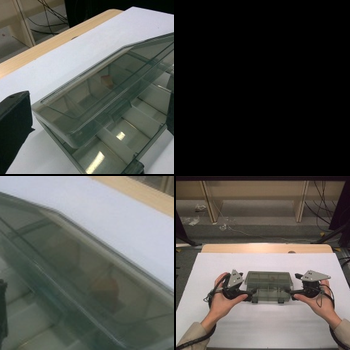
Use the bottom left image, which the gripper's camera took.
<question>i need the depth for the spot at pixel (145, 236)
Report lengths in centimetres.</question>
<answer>roughly 36.1 centimetres</answer>
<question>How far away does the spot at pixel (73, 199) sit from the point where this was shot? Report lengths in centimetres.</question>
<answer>roughly 42.7 centimetres</answer>
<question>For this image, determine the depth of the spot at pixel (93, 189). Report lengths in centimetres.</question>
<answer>roughly 45.5 centimetres</answer>
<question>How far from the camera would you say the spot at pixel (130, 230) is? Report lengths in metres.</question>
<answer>roughly 0.371 metres</answer>
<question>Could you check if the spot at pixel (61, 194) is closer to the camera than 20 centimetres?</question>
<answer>no</answer>
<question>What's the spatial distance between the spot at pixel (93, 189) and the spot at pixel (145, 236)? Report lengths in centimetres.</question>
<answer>roughly 14.5 centimetres</answer>
